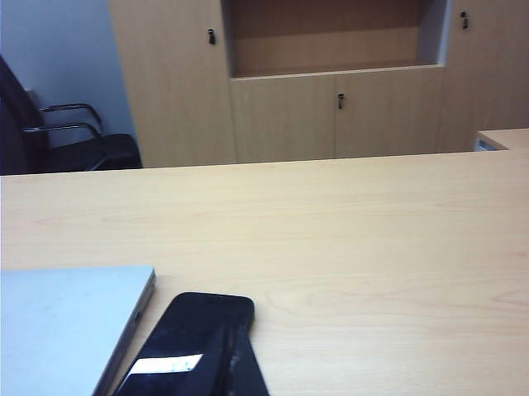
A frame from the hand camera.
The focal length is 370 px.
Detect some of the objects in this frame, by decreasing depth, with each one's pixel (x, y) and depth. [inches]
1. black office chair: [116, 151]; 80.5 in
2. wooden cabinet: [284, 119]; 74.2 in
3. wooden cabinet: [397, 111]; 73.0 in
4. wooden cabinet: [486, 87]; 70.5 in
5. wooden cabinet: [172, 54]; 69.8 in
6. silver laptop: [64, 332]; 12.5 in
7. black smartphone: [178, 341]; 12.1 in

